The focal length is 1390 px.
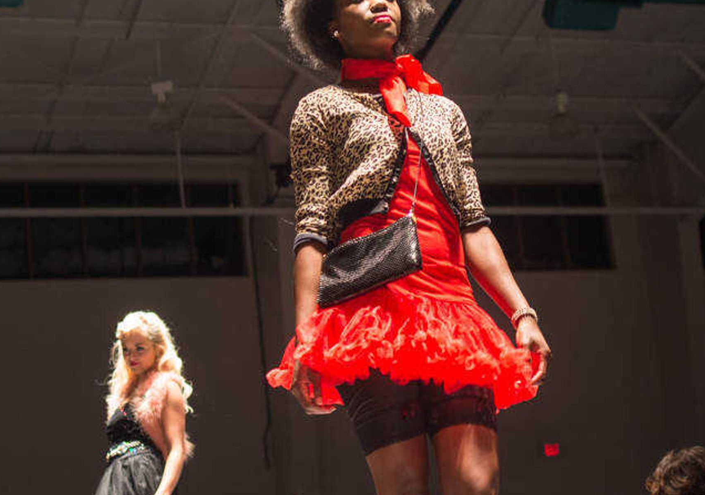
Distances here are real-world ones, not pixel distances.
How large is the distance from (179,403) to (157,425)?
0.27 ft

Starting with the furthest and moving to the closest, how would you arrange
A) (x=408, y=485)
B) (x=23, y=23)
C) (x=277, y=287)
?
(x=277, y=287) > (x=23, y=23) > (x=408, y=485)

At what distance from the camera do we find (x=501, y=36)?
43.8 ft

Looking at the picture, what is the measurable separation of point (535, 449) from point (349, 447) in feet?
7.03

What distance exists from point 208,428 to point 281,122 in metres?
3.31

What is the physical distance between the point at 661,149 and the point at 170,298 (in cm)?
571

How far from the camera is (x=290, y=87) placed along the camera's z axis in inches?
552

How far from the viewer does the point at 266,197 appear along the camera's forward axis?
47.7ft

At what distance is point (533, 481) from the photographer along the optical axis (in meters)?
15.4

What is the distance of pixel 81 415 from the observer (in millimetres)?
14456

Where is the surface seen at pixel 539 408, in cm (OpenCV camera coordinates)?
(209, 180, 1557)

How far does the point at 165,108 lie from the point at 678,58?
529 centimetres

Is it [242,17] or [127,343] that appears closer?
[127,343]

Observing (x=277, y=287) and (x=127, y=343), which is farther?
(x=277, y=287)

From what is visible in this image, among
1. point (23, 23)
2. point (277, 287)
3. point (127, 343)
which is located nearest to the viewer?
point (127, 343)

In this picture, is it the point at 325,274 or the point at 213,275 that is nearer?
the point at 325,274

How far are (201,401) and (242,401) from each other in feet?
1.46

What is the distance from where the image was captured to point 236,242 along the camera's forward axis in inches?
603

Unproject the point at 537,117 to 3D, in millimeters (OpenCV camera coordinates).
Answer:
(2029, -1431, 15275)

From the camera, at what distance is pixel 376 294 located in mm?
2086

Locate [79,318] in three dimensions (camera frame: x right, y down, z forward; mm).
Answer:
(-2862, 741, 14607)

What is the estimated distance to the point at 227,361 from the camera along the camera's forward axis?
14894mm

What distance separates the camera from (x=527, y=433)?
15.5 m
